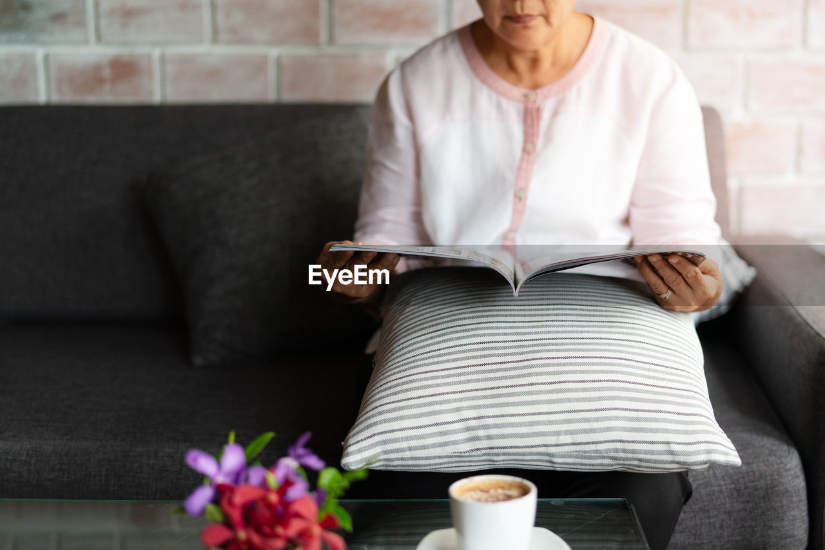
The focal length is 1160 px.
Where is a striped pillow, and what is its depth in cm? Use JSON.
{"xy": [533, 379], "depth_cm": 122.8}
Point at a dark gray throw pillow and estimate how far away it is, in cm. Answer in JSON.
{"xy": [262, 240], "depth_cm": 173.6}
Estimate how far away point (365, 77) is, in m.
2.036
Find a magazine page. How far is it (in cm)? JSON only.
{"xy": [579, 256], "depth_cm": 125.5}
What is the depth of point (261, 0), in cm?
201.8
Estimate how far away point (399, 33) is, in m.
2.011
